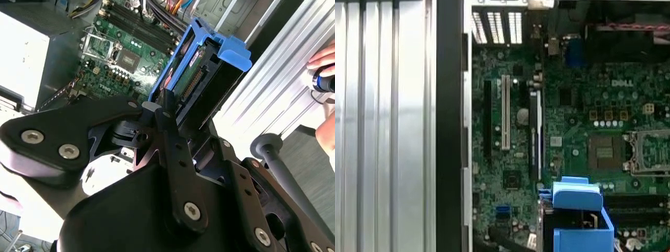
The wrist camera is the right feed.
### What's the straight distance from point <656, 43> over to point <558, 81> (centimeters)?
13.4 cm

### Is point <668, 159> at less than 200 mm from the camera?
no

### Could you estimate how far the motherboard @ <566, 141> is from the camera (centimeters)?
45.4 cm

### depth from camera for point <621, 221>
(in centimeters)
43.2 cm

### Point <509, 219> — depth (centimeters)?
44.2 cm

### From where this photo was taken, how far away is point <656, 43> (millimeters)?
359 mm

